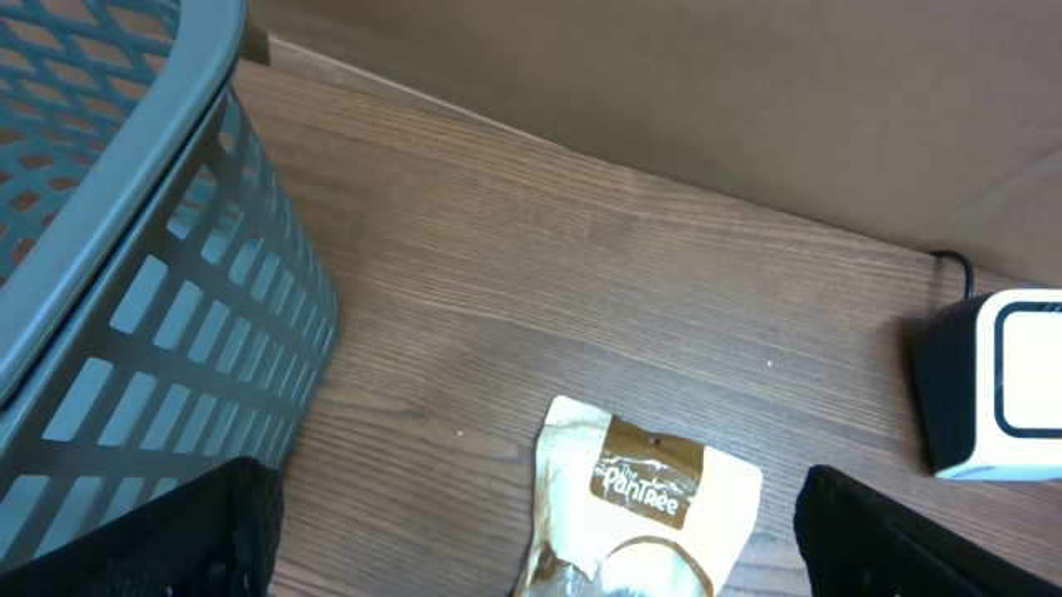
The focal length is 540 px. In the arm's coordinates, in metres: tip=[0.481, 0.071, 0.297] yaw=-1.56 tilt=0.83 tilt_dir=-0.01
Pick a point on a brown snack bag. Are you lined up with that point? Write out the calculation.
Brown snack bag: at (647, 498)
Spot straight below the gripper: (516, 507)
Gap right in the picture ≈ 0.086 m
Gap up in the picture ≈ 0.007 m
Picture right, in the arm's axes = (cos(yaw), sin(yaw)) = (cos(-1.56), sin(-1.56)) = (0.011, -1.000)
Picture up, in the arm's axes = (-sin(yaw), cos(yaw)) = (1.000, 0.011)
Move = gap right × picture right + gap up × picture up = 0.086 × (0.011, -1.000) + 0.007 × (1.000, 0.011) = (0.008, -0.086) m
New position = tip + move = (0.481, 0.071) + (0.008, -0.086) = (0.489, -0.015) m
Distance to move = √(0.008² + (-0.086)²) = 0.086 m
Lined up (within 0.02 m)? 0.086 ≥ 0.02, so no
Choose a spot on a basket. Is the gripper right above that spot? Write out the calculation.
Basket: at (168, 297)
Spot straight below the gripper: (516, 507)
Gap right in the picture ≈ -0.124 m
Gap up in the picture ≈ 0.064 m
Picture right, in the arm's axes = (cos(yaw), sin(yaw)) = (cos(-1.56), sin(-1.56)) = (0.011, -1.000)
Picture up, in the arm's axes = (-sin(yaw), cos(yaw)) = (1.000, 0.011)
Move = gap right × picture right + gap up × picture up = -0.124 × (0.011, -1.000) + 0.064 × (1.000, 0.011) = (0.063, 0.125) m
New position = tip + move = (0.481, 0.071) + (0.063, 0.125) = (0.544, 0.196) m
Distance to move = √(0.063² + 0.125²) = 0.140 m
Lined up (within 0.02 m)? 0.140 ≥ 0.02, so no
